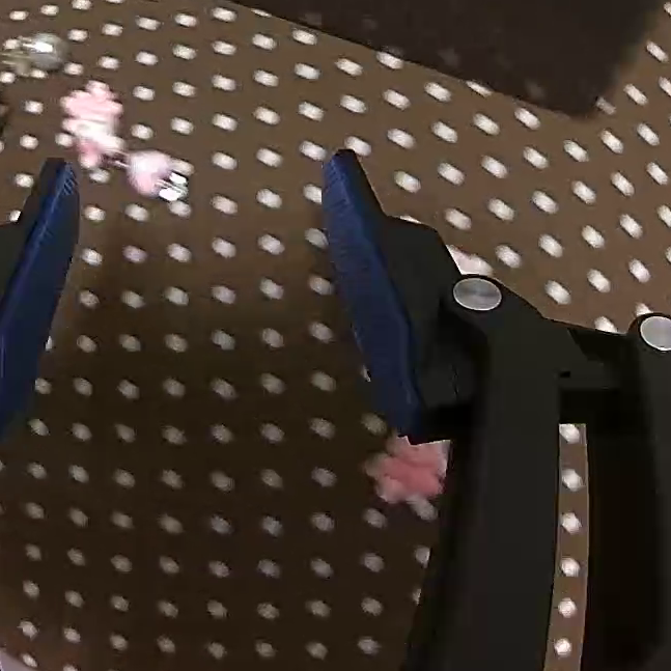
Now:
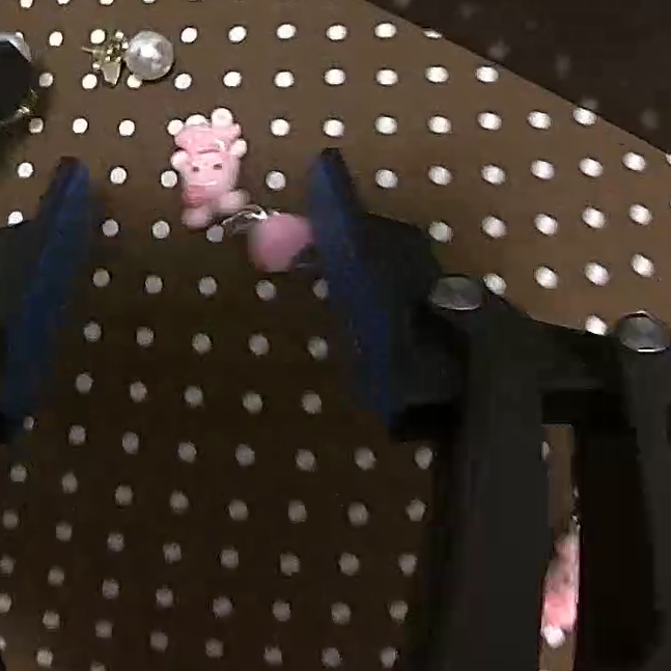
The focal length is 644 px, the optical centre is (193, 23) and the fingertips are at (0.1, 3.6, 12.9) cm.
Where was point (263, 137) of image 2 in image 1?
[133, 101]
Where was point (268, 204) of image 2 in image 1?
[139, 148]
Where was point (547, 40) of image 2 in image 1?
[354, 7]
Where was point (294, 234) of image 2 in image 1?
[160, 174]
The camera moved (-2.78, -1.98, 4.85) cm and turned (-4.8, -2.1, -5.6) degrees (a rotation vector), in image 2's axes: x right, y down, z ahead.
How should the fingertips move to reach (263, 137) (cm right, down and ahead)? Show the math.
In image 1: (133, 101)
Lens distortion: small
With the camera's turn undone = (133, 101) rotated by (4.8, 2.1, 5.6) degrees = (152, 42)
Parallax in x = 152 - 263 = -111 px
Pixels from centre = 152 - 193 = -41 px
Depth = (focal length · move right - pixels from centre · move ahead) / parallax = (644 · (-2.78) - (-41) · 4.85) / (-111) = (-1790.32 - (-198.85)) / (-111) = -1591.47 / (-111) = 14.3 cm
Right of the camera = (x - centre x) · depth / focal length = (263 - 193) · 14.3 / 644 = 1.6 cm
Down from the camera = (y - centre y) · depth / focal length = (137 - 23) · 14.3 / 644 = 2.5 cm
Offset = (right, down, depth) - fingertips = (1.6, 2.5, 14.3) - (0.1, 3.6, 12.9) = (1.5, -1.1, 1.4) cm
Between the fingers? no
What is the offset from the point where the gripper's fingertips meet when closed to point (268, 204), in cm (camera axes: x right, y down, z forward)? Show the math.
In image 1: (139, 148)
Lens distortion: small
With the camera's turn undone = (139, 148) rotated by (4.8, 2.1, 5.6) degrees = (154, 88)
Parallax in y = 88 - 204 = -116 px
Pixels from centre = 88 - 23 = 65 px
Depth = (focal length · move down - pixels from centre · move ahead) / parallax = (644 · (-1.98) - 65 · 4.85) / (-116) = (-1275.12 - 315.25) / (-116) = -1590.37 / (-116) = 13.7 cm
Right of the camera ≈ 1.7 cm
Down from the camera ≈ 4.0 cm
Offset = (right, down, depth) - fingertips = (1.7, 4.0, 13.7) - (0.1, 3.6, 12.9) = (1.6, 0.4, 0.8) cm
Between the fingers? maybe
